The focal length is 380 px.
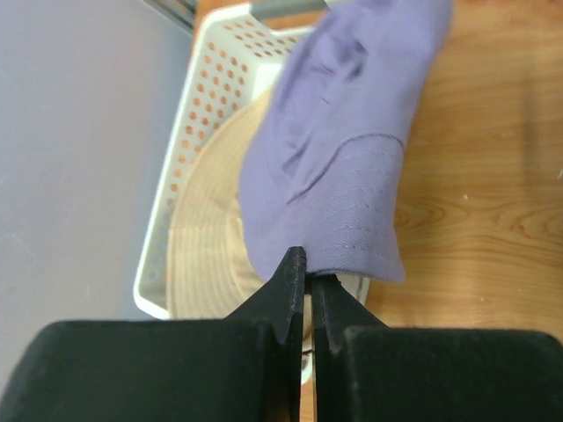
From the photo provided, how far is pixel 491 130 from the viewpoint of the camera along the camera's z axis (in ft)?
0.920

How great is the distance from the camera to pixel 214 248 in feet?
1.160

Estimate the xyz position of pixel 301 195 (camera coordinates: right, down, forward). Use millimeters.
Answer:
(9, -6, 160)

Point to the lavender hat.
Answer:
(337, 149)

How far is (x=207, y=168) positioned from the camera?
15.66 inches

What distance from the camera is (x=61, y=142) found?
435mm

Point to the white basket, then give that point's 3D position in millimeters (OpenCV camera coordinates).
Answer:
[186,132], at (-93, -78, 387)

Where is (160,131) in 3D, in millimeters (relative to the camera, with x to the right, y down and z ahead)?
(-164, -109, 533)

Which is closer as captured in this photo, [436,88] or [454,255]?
[454,255]

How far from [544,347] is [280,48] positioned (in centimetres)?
40.4

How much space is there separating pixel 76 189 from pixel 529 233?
0.452m

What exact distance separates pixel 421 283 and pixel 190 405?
29.0cm

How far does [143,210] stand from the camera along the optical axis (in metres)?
0.511

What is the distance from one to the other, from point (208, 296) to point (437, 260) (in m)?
0.189

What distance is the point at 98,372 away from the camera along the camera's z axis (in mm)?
33

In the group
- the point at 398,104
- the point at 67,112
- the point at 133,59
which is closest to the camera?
the point at 398,104

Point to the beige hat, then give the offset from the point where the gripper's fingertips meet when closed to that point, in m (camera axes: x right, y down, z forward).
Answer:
(205, 246), offset (-0.081, 0.013, 0.208)

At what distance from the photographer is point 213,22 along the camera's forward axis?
0.377 meters

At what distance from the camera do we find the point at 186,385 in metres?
0.032

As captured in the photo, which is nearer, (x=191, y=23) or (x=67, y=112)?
(x=67, y=112)
